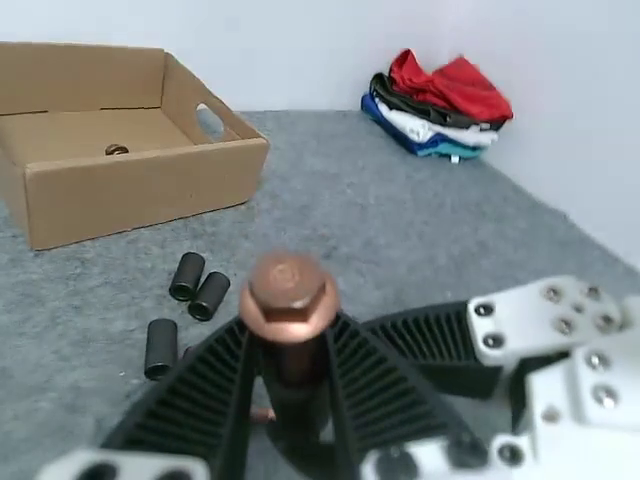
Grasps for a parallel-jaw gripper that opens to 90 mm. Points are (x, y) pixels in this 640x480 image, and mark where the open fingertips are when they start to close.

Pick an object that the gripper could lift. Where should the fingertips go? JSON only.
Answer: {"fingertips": [[156, 282], [241, 298]]}

